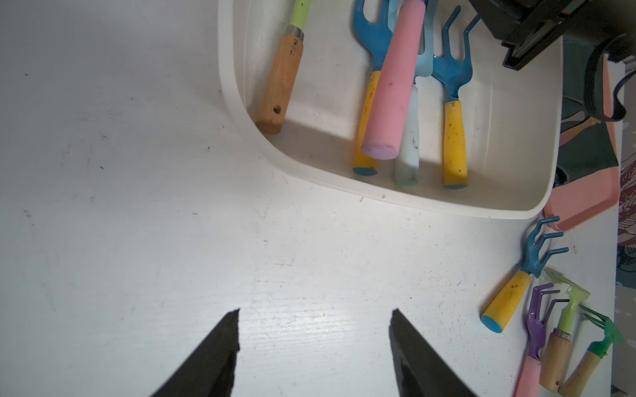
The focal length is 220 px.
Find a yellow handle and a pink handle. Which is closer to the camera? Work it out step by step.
Yellow handle: at (500, 310), depth ~ 30.4 cm
Pink handle: at (389, 108), depth ~ 15.2 cm
Depths: 15.2 < 30.4
Closer: pink handle
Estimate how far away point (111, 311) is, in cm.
16.5
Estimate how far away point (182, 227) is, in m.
0.183
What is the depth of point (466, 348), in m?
0.304
